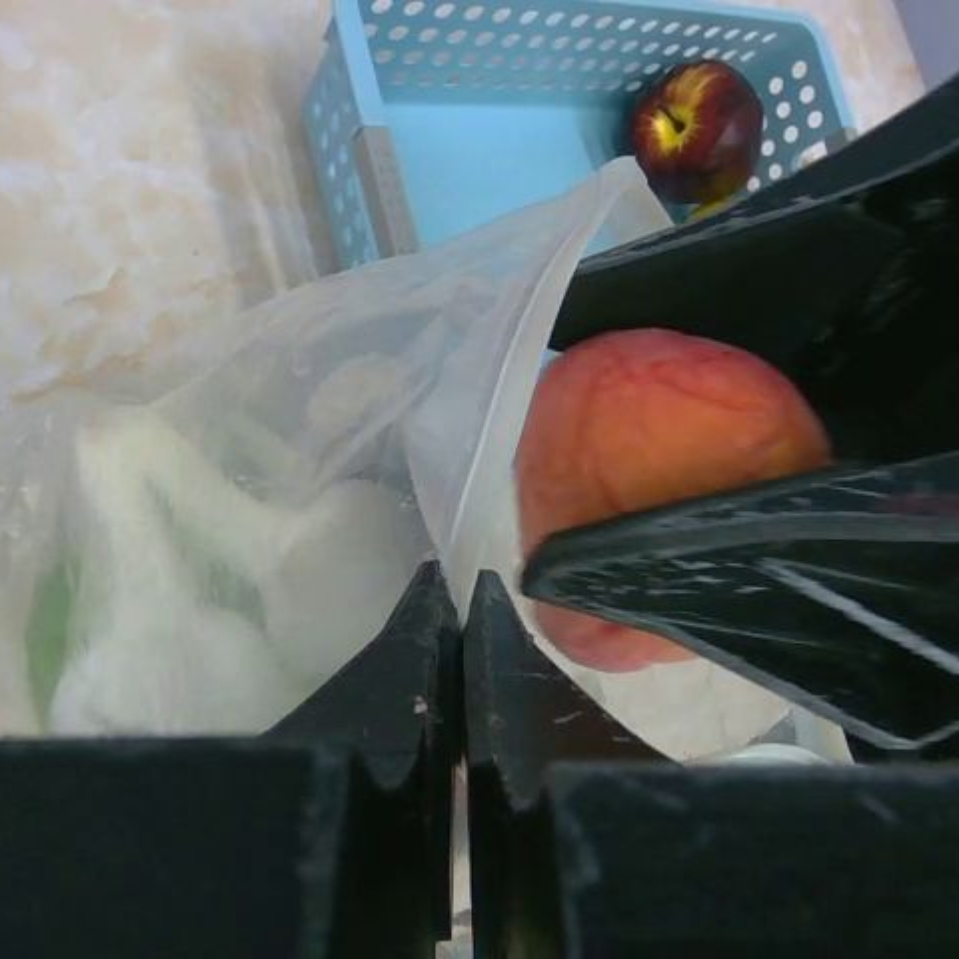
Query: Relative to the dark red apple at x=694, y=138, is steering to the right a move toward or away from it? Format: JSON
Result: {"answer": "toward"}
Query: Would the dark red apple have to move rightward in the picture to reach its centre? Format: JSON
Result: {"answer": "no"}
